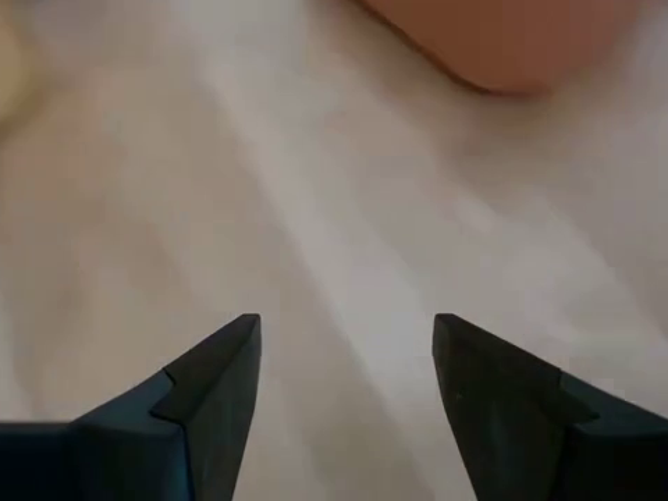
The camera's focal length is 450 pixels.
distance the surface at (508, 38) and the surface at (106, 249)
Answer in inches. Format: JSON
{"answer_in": 11.1}

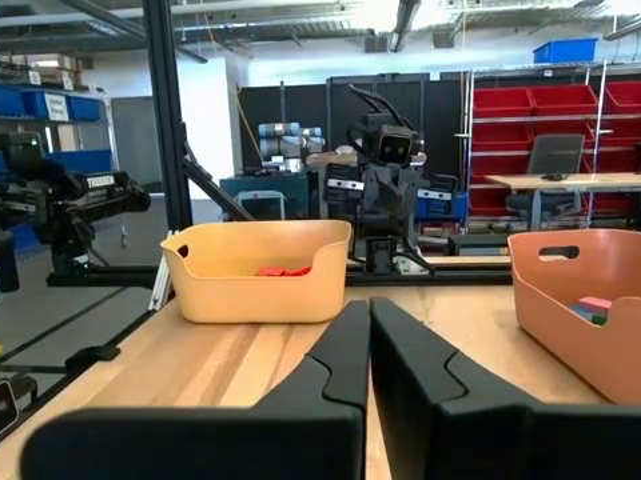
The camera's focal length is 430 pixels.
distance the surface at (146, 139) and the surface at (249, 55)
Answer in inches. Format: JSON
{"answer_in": 61.4}

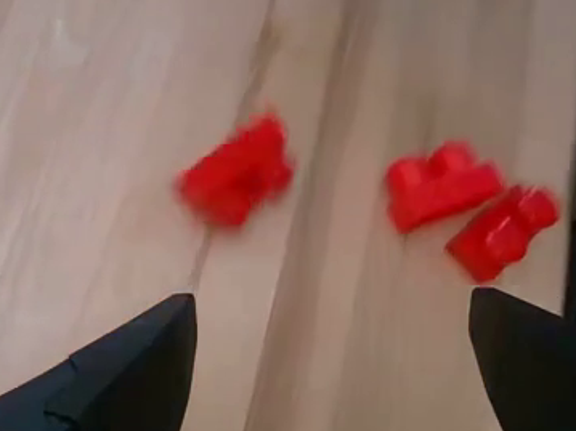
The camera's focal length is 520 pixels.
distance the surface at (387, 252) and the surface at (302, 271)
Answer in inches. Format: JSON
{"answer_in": 2.2}

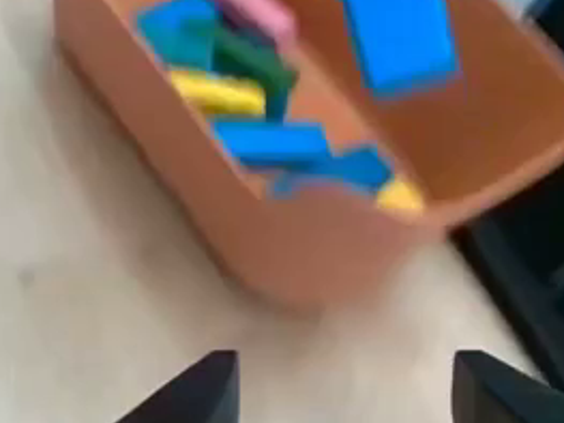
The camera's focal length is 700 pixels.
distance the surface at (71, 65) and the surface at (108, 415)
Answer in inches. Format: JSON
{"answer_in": 8.0}

